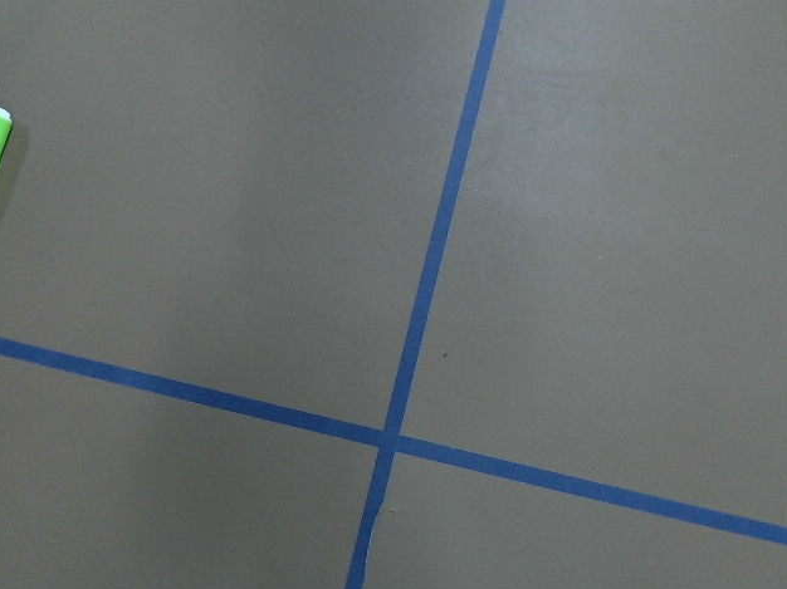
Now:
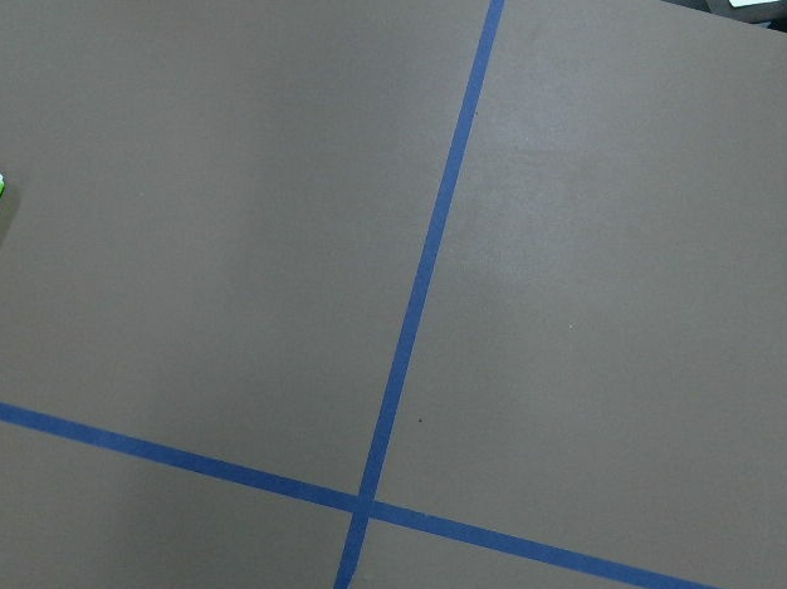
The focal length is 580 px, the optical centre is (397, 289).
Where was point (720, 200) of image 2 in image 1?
[762, 120]
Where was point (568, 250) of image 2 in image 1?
[598, 177]
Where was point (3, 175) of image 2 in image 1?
[10, 113]
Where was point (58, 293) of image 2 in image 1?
[74, 233]
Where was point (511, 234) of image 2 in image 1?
[537, 162]
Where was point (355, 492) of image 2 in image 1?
[380, 427]
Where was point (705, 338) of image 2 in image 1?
[742, 267]
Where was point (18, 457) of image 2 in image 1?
[46, 397]
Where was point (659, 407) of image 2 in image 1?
[691, 339]
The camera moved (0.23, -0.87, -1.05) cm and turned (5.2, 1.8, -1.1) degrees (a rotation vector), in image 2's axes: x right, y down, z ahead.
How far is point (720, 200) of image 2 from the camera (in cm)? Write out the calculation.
In image 1: (762, 120)
Lens distortion: small
With the camera's turn undone = (762, 120) rotated by (-5.2, -1.8, 1.1) degrees = (732, 185)
Disparity in y = 185 - 200 = -15 px
Pixels from centre = 185 - 289 = -104 px
Depth = (focal length · move down - pixels from centre · move ahead) / disparity = (580 · (-0.87) - (-104) · (-1.05)) / (-15) = (-504.6 - 109.2) / (-15) = -613.8 / (-15) = 40.9 cm
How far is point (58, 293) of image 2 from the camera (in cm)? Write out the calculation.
In image 1: (74, 233)
Lens distortion: small
With the camera's turn undone = (74, 233) rotated by (-5.2, -1.8, 1.1) degrees = (52, 279)
Disparity in y = 279 - 293 = -14 px
Pixels from centre = 279 - 289 = -10 px
Depth = (focal length · move down - pixels from centre · move ahead) / disparity = (580 · (-0.87) - (-10) · (-1.05)) / (-14) = (-504.6 - 10.5) / (-14) = -515.1 / (-14) = 36.8 cm
